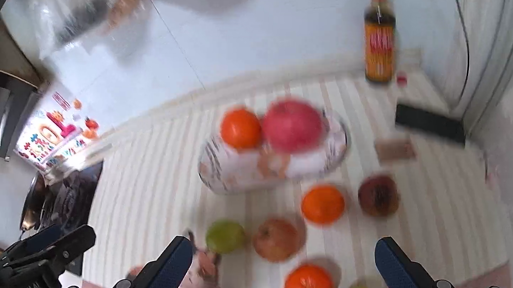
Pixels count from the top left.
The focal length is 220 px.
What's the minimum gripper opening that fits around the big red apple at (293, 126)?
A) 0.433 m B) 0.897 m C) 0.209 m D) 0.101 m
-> D)
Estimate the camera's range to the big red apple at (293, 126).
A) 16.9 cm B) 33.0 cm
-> B)
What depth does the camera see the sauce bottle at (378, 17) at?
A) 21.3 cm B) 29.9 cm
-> B)
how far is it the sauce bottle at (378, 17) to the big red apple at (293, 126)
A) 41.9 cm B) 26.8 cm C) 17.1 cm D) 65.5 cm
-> B)
